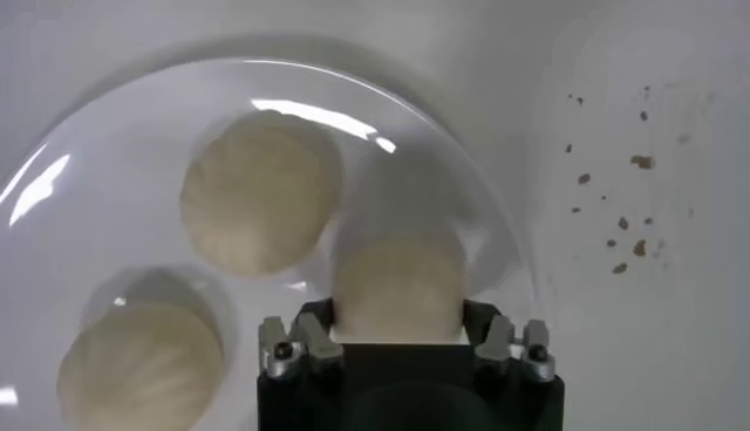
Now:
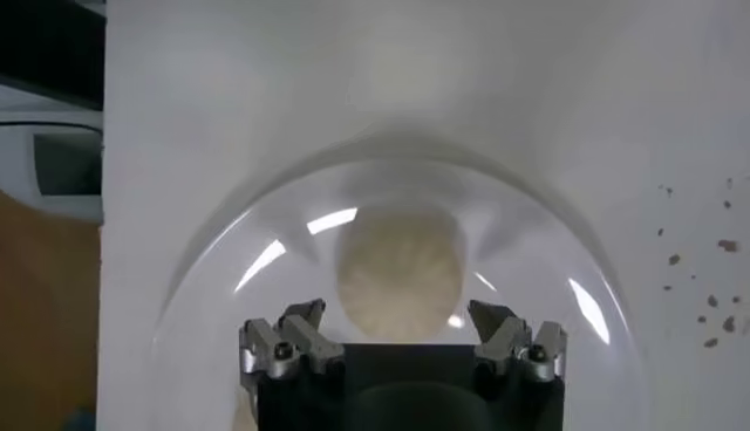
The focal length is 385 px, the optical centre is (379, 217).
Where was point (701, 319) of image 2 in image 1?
[610, 243]
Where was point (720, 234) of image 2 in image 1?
[634, 150]
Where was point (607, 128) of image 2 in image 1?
[510, 28]
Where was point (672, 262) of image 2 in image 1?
[581, 182]
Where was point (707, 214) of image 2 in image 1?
[621, 128]
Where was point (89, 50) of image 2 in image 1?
out of view
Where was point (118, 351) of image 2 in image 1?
out of view
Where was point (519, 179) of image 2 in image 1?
[409, 90]
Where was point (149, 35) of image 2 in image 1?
out of view
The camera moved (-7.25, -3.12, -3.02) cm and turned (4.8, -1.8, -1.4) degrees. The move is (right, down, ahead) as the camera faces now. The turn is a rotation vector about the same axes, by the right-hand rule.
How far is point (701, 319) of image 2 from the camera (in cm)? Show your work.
In image 1: (610, 243)
Lens distortion: small
Without the rotation = (610, 243) rotated by (-4.8, 1.8, 1.4) degrees = (628, 282)
Parallax in x = 628 - 701 = -73 px
Pixels from centre = 628 - 379 = 249 px
Depth = (focal length · move right - pixels from centre · move ahead) / parallax = (385 · (-7.25) - 249 · (-3.02)) / (-73) = (-2791.25 - (-751.98)) / (-73) = -2039.27 / (-73) = 27.9 cm
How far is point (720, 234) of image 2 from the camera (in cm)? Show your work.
In image 1: (634, 150)
Lens distortion: small
Without the rotation = (634, 150) rotated by (-4.8, 1.8, 1.4) degrees = (650, 188)
Parallax in x = 650 - 720 = -70 px
Pixels from centre = 650 - 379 = 271 px
Depth = (focal length · move right - pixels from centre · move ahead) / parallax = (385 · (-7.25) - 271 · (-3.02)) / (-70) = (-2791.25 - (-818.42)) / (-70) = -1972.83 / (-70) = 28.2 cm
